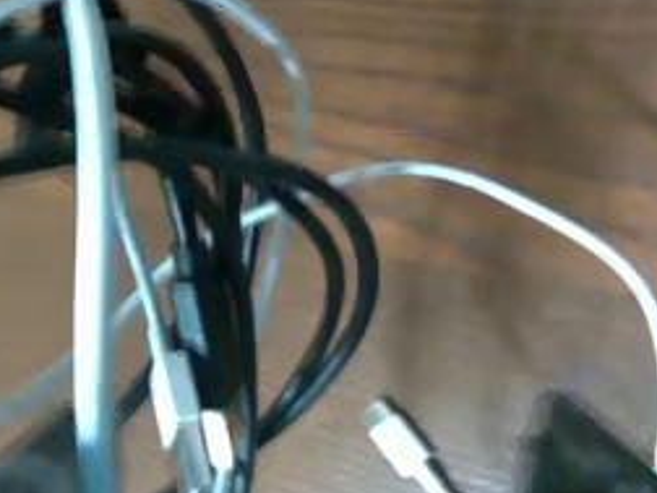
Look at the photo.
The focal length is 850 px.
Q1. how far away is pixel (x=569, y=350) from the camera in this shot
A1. Close to 247 mm.

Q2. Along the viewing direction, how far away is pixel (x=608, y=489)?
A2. The camera is 76 mm from pixel (x=608, y=489).

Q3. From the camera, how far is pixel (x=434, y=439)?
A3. 265 mm.

